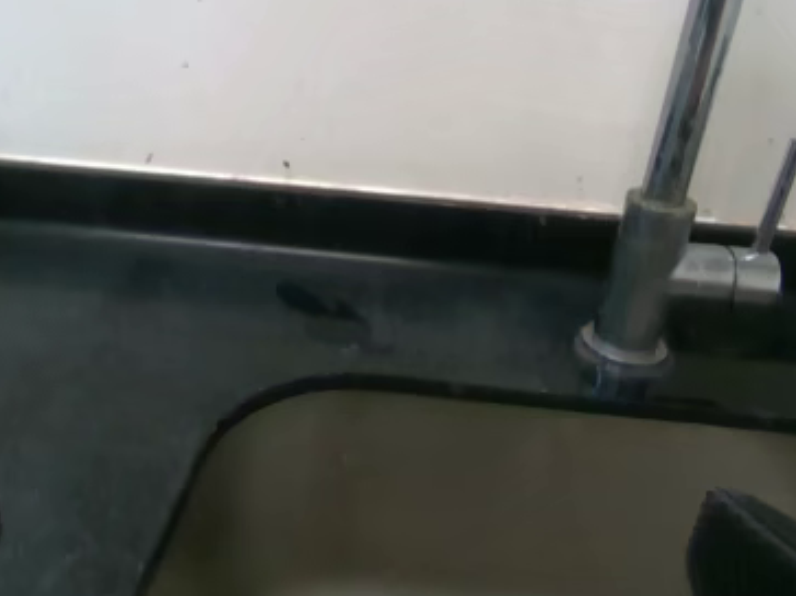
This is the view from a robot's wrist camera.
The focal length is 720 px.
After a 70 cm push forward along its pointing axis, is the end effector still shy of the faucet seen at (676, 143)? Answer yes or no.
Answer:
No.
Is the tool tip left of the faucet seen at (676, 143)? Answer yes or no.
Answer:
Yes.
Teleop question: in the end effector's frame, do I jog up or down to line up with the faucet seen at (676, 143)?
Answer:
Down.
